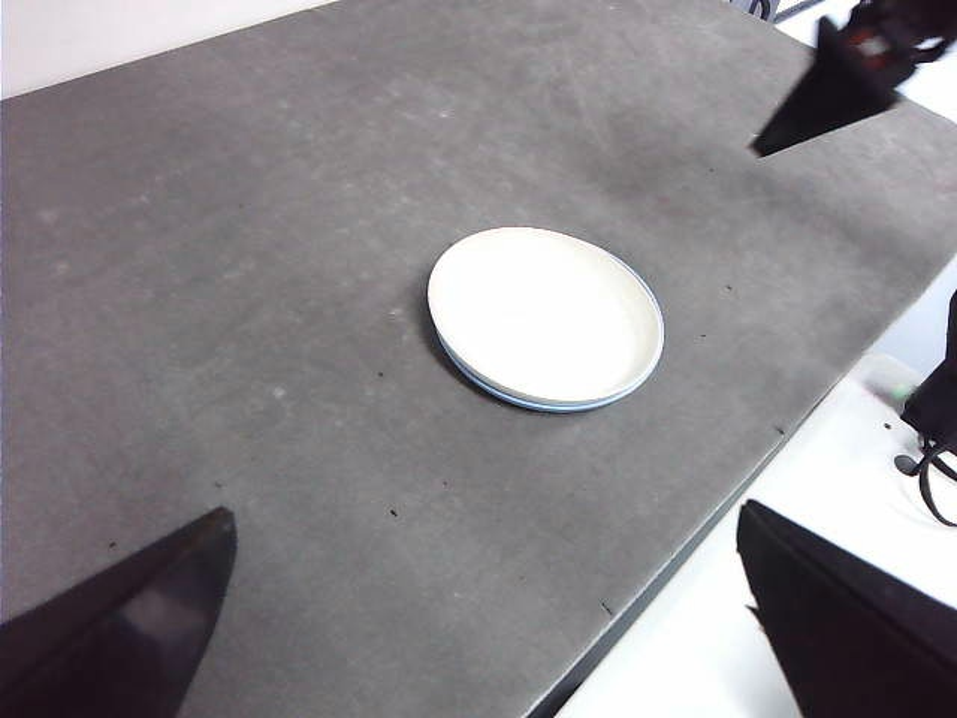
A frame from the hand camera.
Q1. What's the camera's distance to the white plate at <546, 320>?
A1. 59.1 centimetres

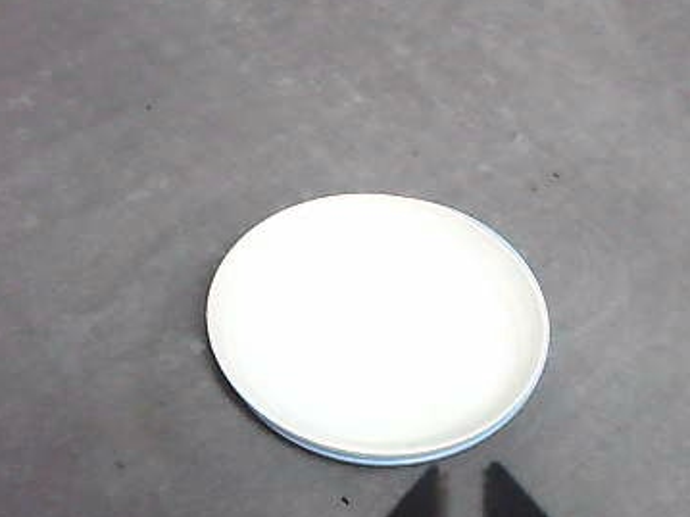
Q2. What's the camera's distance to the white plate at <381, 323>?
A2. 55.2 centimetres

